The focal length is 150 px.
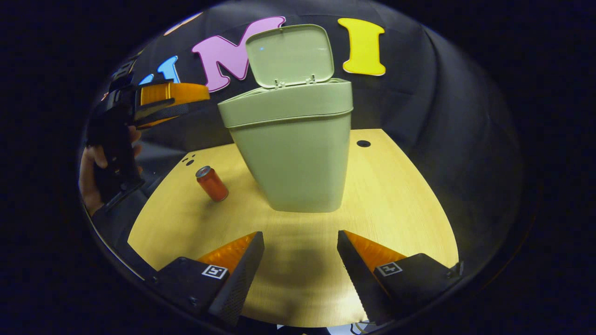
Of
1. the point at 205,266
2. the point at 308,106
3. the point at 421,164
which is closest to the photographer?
the point at 205,266

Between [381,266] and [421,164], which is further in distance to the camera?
[421,164]

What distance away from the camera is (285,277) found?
21.5 centimetres

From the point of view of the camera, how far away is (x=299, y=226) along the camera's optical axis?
305mm

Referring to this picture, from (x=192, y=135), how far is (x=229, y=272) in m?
0.802

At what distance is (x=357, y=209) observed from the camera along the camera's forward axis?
0.311 metres

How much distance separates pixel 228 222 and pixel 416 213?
1.518 ft

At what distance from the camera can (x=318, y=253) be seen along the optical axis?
0.247 meters

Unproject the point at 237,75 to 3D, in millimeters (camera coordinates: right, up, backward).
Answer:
(-206, 374, -379)

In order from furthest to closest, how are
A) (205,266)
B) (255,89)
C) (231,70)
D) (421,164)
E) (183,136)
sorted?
1. (183,136)
2. (421,164)
3. (231,70)
4. (255,89)
5. (205,266)

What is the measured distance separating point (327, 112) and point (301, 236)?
0.262 metres

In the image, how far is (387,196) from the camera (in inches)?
12.53

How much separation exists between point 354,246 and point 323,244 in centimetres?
17.8

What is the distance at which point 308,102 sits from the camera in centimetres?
15.5

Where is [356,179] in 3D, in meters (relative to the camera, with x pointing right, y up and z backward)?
(0.158, -0.021, -0.383)

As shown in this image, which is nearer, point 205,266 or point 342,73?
point 205,266

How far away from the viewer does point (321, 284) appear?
19.2 cm

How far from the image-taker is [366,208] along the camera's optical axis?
12.09 inches

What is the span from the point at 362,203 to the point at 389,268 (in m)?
0.275

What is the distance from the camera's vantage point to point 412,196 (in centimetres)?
29.5

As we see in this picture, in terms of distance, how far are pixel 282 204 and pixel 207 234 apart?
231mm

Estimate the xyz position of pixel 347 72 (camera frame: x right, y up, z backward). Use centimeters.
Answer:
(16.4, 37.6, -37.5)
